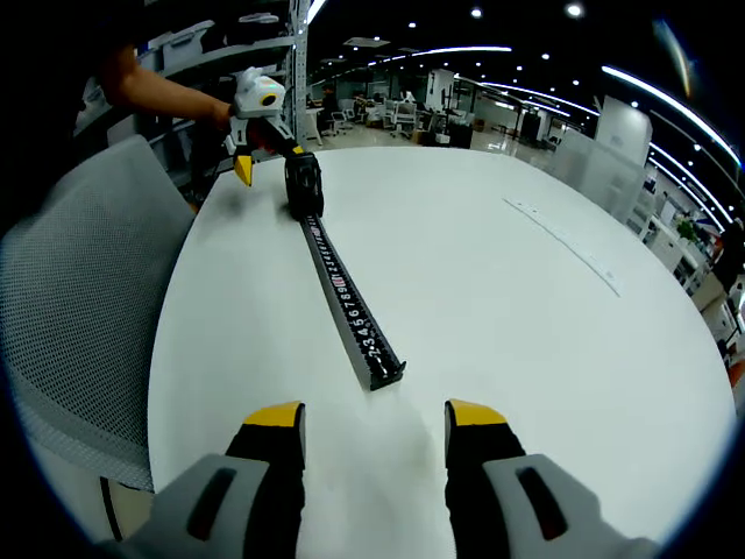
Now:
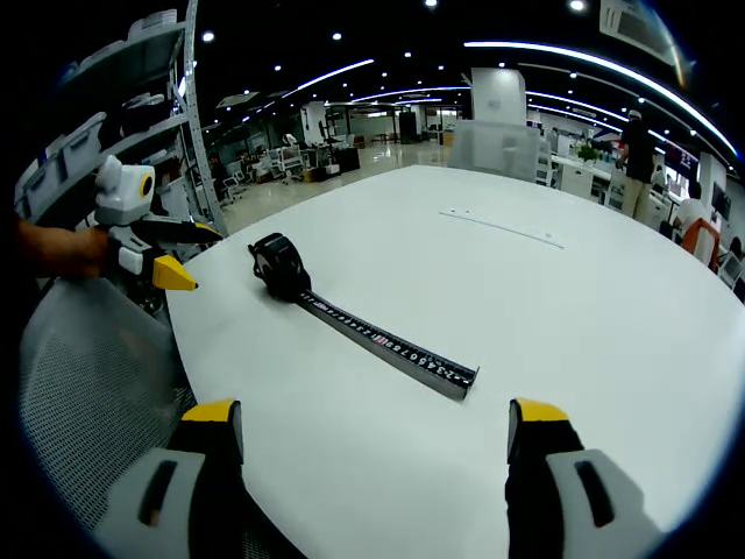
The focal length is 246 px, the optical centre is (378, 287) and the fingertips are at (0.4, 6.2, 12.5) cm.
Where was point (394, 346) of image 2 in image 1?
[344, 293]
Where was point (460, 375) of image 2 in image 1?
[384, 360]
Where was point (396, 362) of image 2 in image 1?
[335, 311]
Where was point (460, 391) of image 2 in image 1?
[369, 380]
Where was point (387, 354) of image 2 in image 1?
[332, 298]
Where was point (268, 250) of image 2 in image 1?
[294, 166]
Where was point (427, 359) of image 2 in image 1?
[365, 323]
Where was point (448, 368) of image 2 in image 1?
[377, 345]
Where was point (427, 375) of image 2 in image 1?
[351, 341]
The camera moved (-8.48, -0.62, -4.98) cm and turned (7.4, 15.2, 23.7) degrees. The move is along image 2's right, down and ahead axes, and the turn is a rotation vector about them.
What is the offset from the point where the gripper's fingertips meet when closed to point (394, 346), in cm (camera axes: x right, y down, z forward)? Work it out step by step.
Match in image 1: (344, 293)
Lens distortion: small
With the camera's turn undone = (344, 293) rotated by (-7.4, -15.2, -23.7) degrees = (287, 355)
Parallax in x = 287 − 394 = -107 px
Pixels from centre = 287 − 378 = -91 px
Depth = (focal length × move right − pixels from centre × move ahead) / parallax = (246 × (-8.48) − (-91) × (-4.98)) / (-107) = (-2086.08 − 453.18) / (-107) = -2539.26 / (-107) = 23.7 cm
Right of the camera = (x − centre x) × depth / focal length = (394 − 378) × 23.7 / 246 = 1.5 cm
Down from the camera = (y − centre y) × depth / focal length = (346 − 287) × 23.7 / 246 = 5.7 cm
Offset = (right, down, depth) − fingertips = (1.5, 5.7, 23.7) − (0.4, 6.2, 12.5) = (1.1, -0.5, 11.2) cm
Would the fingertips close on that exact spot? no
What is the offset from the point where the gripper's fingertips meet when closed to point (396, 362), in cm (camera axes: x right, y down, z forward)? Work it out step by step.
Match in image 1: (335, 311)
Lens distortion: small
With the camera's turn undone = (335, 311) rotated by (-7.4, -15.2, -23.7) degrees = (285, 378)
Parallax in x = 285 − 396 = -111 px
Pixels from centre = 285 − 378 = -93 px
Depth = (focal length × move right − pixels from centre × move ahead) / parallax = (246 × (-8.48) − (-93) × (-4.98)) / (-111) = (-2086.08 − 463.14) / (-111) = -2549.22 / (-111) = 23.0 cm
Right of the camera ≈ 1.7 cm
Down from the camera ≈ 7.3 cm
Offset = (right, down, depth) − fingertips = (1.7, 7.3, 23.0) − (0.4, 6.2, 12.5) = (1.3, 1.1, 10.5) cm
Would the fingertips close on that exact spot? no
